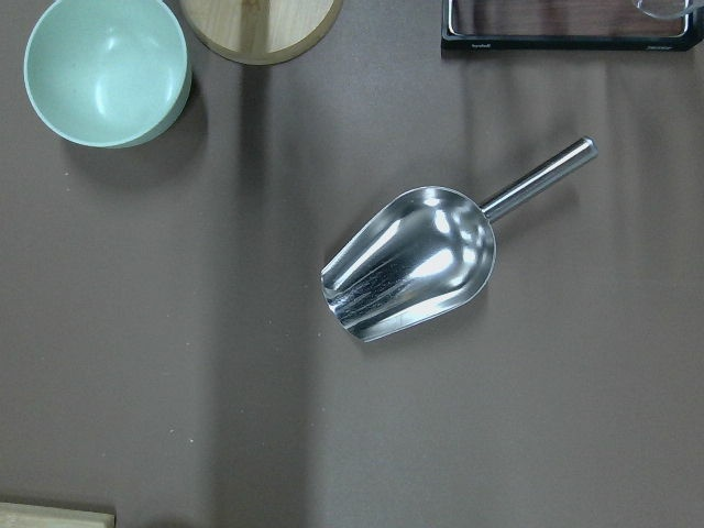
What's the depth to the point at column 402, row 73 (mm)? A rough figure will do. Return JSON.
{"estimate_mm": 444}
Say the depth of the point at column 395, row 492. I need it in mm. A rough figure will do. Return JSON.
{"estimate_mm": 427}
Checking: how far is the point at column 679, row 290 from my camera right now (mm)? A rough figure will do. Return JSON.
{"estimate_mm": 420}
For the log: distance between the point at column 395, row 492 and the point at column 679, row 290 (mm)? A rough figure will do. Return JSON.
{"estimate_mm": 289}
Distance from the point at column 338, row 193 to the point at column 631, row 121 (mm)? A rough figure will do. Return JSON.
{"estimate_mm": 256}
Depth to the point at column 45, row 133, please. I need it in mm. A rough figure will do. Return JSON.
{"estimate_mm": 462}
